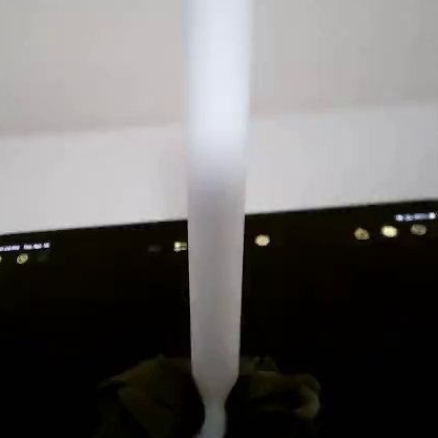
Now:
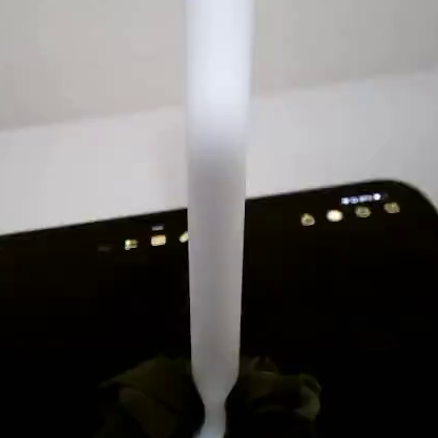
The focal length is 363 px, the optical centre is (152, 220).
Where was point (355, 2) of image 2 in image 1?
[403, 26]
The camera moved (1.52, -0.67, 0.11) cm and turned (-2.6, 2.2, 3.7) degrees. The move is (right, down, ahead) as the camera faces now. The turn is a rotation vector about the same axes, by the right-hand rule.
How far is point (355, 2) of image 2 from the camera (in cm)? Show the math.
Same point in image 1: (403, 26)
Lens distortion: small
Without the rotation = (403, 26) rotated by (2.6, -2.2, -3.7) degrees = (376, -6)
Disparity in x = 376 - 355 = 21 px
Pixels from centre = 376 - 152 = 224 px
Depth = (focal length * move right - pixels from centre * move ahead) / disparity = (363 * 1.52 - 224 * 0.11) / 21 = (551.76 - 24.64) / 21 = 527.12 / 21 = 25.1 cm
